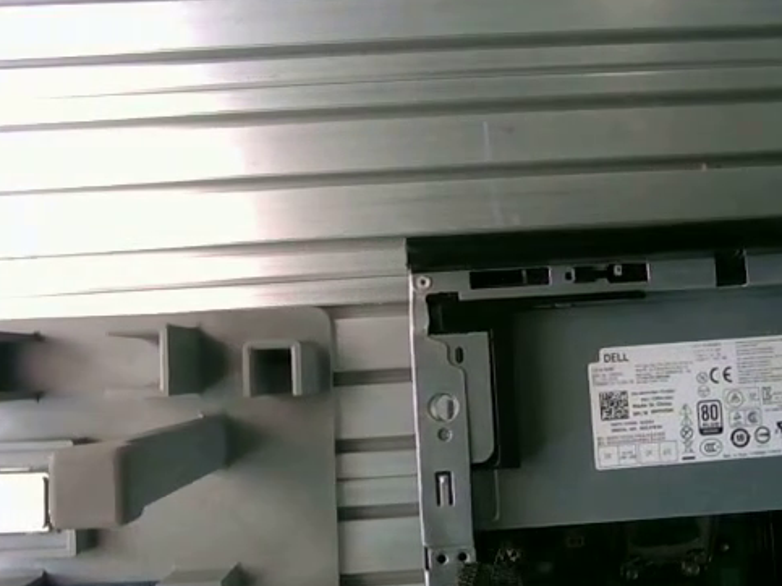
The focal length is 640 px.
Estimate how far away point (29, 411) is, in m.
0.371
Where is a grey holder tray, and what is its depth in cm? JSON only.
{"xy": [282, 476], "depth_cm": 37.3}
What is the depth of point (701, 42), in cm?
39.2
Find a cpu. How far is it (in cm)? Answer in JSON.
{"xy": [20, 502], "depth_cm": 35.6}
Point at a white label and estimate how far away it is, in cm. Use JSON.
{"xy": [697, 407], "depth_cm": 22.7}
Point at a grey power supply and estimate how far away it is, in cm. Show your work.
Location: (663, 410)
Edges: (649, 293), (664, 516)
Size in pixels = √((664 − 649)² + (516 − 293)²) = 224 px
Actual size ≈ 7.9 cm
Depth = focal length × actual size / size in pixels = 640 × 7.9 / 224 = 22.6 cm
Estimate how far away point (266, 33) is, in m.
0.388
